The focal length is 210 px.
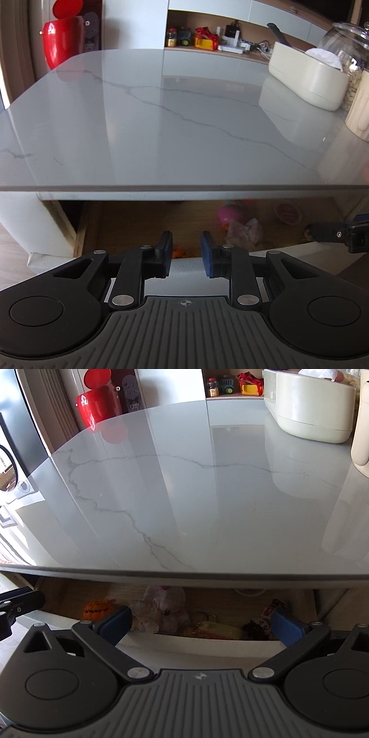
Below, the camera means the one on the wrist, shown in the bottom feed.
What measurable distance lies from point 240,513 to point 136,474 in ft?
0.440

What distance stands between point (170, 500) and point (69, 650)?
0.145 meters

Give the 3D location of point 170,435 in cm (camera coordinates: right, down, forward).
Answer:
(-2.6, -18.9, 30.2)

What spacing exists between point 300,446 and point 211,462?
14.0 cm

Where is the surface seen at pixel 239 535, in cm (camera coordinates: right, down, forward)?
(3.8, -1.3, 14.7)

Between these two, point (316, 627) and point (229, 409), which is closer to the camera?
point (316, 627)

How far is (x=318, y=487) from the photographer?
0.569 ft

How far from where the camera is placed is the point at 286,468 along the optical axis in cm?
20.0

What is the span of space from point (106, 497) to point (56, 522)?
2.50 inches

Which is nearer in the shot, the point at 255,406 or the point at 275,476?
the point at 275,476

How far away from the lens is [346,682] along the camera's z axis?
0.040m

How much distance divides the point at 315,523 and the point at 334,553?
0.105ft

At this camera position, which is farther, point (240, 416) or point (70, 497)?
point (240, 416)

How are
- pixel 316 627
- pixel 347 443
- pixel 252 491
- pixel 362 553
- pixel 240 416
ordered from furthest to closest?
pixel 240 416, pixel 347 443, pixel 252 491, pixel 362 553, pixel 316 627

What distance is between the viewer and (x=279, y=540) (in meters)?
0.138

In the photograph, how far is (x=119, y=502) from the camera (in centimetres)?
19.7

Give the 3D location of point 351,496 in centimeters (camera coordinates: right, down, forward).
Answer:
(16.9, -6.2, 16.0)

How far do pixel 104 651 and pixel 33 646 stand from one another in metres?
0.036

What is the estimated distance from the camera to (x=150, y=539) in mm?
157

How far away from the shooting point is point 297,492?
0.561 feet

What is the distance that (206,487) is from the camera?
189 millimetres

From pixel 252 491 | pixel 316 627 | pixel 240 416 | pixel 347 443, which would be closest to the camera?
pixel 316 627

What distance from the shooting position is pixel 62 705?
0.038m
